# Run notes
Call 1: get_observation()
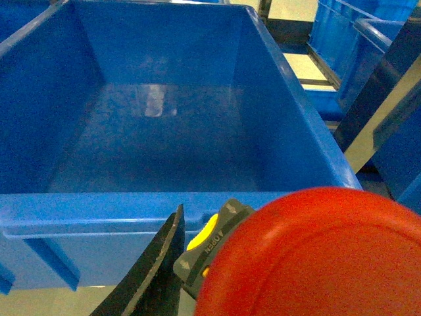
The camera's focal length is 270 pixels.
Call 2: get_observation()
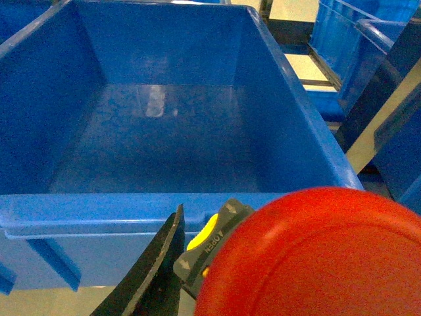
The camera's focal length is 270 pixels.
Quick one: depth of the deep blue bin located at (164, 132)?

about 49.3 cm

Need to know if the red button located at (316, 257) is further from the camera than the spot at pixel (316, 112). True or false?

false

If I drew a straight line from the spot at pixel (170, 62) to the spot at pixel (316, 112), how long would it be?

about 41.7 cm

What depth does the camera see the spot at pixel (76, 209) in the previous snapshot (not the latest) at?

about 16.1 cm

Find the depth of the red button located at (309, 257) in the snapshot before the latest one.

about 5.9 cm

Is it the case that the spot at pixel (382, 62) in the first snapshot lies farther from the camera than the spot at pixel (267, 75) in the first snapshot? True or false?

false

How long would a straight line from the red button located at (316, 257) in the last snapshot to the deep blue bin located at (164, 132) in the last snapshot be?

about 45.8 cm

